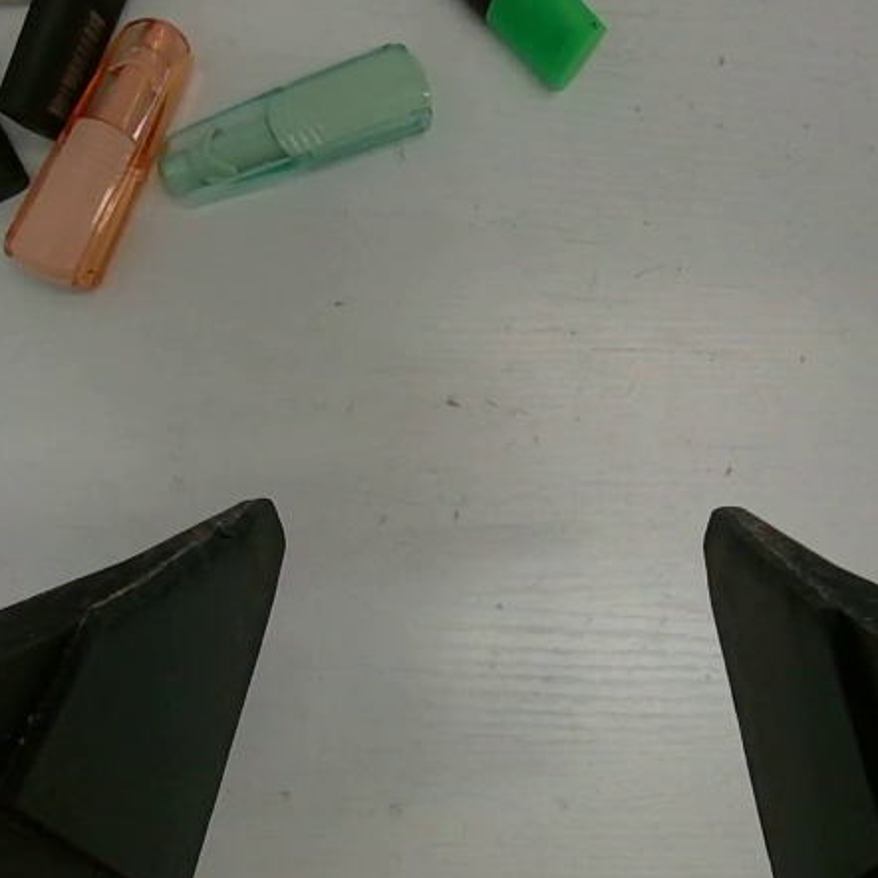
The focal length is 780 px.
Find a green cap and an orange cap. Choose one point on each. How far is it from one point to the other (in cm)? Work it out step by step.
Green cap: at (543, 20), depth ≈ 23.5 cm
Orange cap: at (70, 219), depth ≈ 22.4 cm
Offset in the image plane ≈ 15.1 cm
Depth offset = 23.5 - 22.4 = 1.1 cm
Straight-line distance = sqrt(offset in the image plane^2 + depth offset^2) = sqrt(15.1^2 + 1.1^2) = 15.1 cm
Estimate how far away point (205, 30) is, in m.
0.24
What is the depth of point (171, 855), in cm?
10.7
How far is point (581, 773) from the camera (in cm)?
25.5
